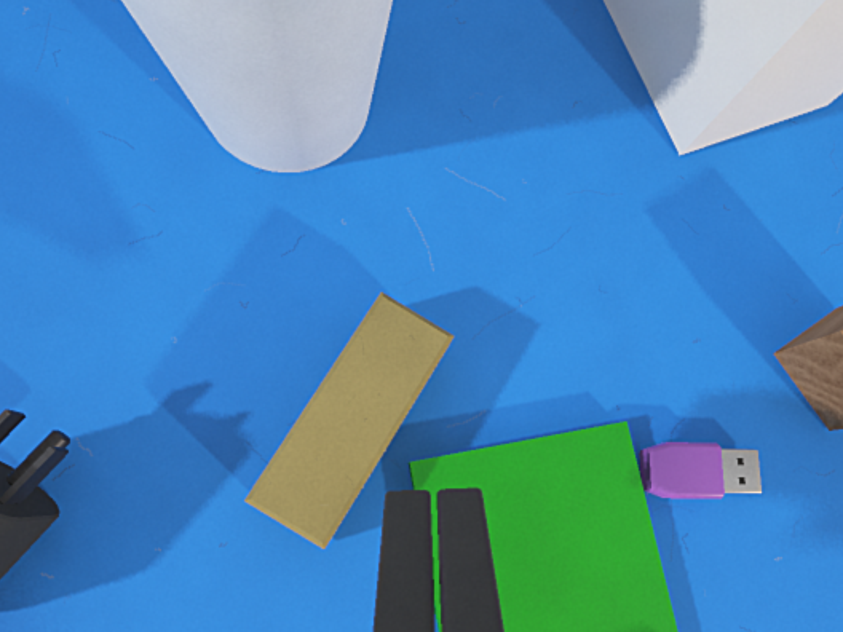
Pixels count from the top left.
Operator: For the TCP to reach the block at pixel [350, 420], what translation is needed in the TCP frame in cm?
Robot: 1.9 cm to the left / 0.1 cm up / 4.2 cm forward.
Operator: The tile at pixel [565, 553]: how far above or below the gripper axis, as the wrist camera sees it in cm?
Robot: 3.7 cm down.
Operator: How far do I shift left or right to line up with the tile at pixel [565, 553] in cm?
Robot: 3.5 cm to the right.
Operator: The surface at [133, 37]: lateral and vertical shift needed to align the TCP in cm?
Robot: 8.6 cm to the left / 8.7 cm up.
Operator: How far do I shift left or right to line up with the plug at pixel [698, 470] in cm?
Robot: 7.2 cm to the right.
